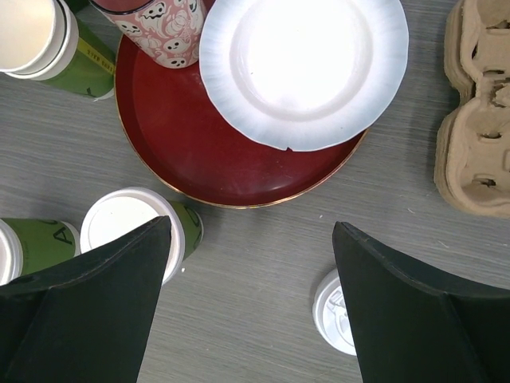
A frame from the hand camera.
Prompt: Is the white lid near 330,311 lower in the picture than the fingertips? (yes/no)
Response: Yes.

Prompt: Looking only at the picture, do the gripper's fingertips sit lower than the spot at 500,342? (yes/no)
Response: No.

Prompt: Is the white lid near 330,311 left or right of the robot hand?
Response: Right.

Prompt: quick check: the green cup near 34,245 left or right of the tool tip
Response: Left.

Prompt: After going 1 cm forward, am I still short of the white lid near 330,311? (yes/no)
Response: Yes.

